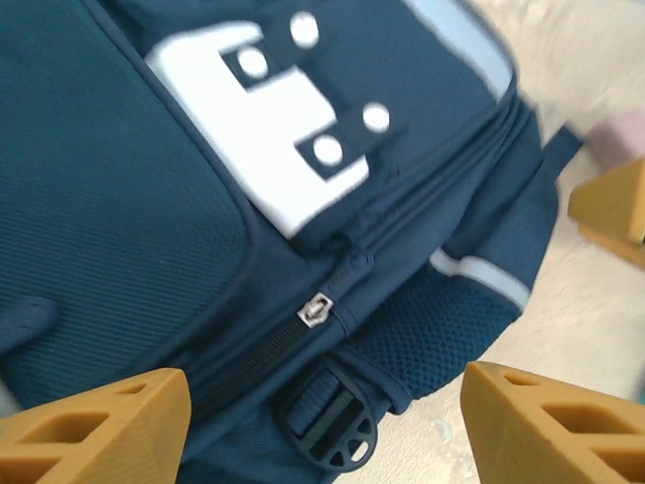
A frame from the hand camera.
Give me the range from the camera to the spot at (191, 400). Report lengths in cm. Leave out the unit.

14.2

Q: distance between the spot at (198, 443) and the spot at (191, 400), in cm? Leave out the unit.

1.5

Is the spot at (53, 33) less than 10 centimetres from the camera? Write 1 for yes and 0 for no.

0

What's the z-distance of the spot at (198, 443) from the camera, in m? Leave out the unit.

0.139

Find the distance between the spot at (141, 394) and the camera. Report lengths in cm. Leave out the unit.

7.7

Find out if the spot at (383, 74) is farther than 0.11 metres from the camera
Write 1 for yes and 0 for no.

1

